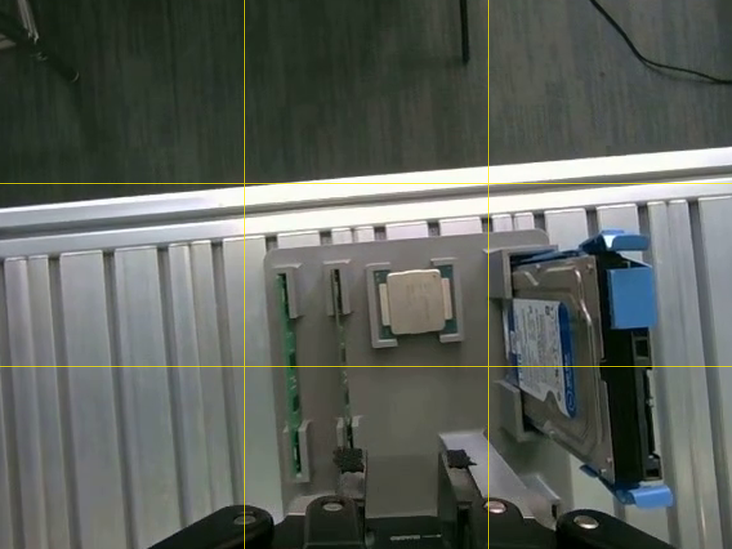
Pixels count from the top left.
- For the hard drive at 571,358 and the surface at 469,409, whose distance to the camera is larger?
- Farther: the surface at 469,409
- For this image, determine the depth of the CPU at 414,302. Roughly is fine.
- Close to 35 centimeters.
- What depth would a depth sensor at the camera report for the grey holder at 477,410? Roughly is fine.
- Close to 36 centimeters.
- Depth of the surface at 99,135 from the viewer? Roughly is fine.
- About 121 centimeters from the camera.
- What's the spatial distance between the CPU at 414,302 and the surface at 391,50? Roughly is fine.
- About 105 centimeters.
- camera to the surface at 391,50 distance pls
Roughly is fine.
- It's about 124 centimeters away.
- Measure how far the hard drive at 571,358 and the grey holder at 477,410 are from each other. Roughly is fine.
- Approximately 13 centimeters.
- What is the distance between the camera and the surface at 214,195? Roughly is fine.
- Somewhere near 38 centimeters.
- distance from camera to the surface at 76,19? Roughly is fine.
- It's roughly 122 centimeters from the lens.
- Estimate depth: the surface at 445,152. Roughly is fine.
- The surface at 445,152 sits about 122 centimeters away.
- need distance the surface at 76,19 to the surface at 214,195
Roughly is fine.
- It's about 117 centimeters.
